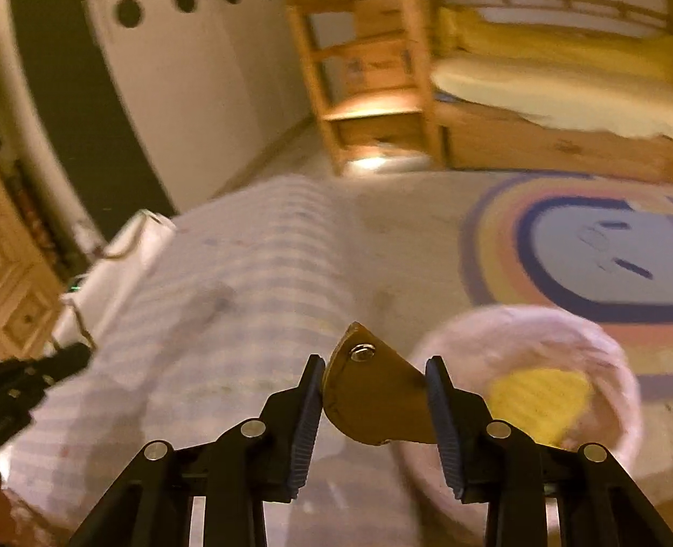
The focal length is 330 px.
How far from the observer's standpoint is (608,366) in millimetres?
276

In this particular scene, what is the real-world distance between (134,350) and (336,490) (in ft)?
0.798

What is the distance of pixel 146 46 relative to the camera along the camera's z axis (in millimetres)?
1025

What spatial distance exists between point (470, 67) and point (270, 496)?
137.6cm

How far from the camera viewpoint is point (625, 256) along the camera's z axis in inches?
25.89

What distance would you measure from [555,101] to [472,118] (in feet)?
1.039

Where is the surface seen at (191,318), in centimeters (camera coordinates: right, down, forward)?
(-14.0, 4.2, 29.5)

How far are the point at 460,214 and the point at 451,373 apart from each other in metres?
0.720

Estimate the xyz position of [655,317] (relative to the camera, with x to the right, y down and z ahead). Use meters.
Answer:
(0.745, 0.099, 0.505)

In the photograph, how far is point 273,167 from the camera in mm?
1809

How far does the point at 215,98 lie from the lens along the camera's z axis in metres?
1.485

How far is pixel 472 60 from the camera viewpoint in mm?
1116

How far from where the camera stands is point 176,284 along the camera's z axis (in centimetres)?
35.3

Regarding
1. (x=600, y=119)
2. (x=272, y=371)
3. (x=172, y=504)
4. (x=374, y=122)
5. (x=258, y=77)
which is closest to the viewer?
(x=172, y=504)

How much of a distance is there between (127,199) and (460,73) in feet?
4.440

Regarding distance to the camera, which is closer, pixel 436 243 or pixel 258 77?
pixel 436 243

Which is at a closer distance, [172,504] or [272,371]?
[172,504]

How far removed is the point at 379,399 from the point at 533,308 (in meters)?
0.338

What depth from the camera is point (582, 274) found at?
26.65 inches

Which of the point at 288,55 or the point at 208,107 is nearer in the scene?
the point at 208,107

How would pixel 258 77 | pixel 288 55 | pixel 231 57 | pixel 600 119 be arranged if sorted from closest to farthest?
pixel 600 119 → pixel 231 57 → pixel 258 77 → pixel 288 55

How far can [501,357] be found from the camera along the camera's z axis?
417 millimetres

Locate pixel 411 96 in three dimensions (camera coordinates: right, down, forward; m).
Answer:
(0.301, -0.766, 1.257)
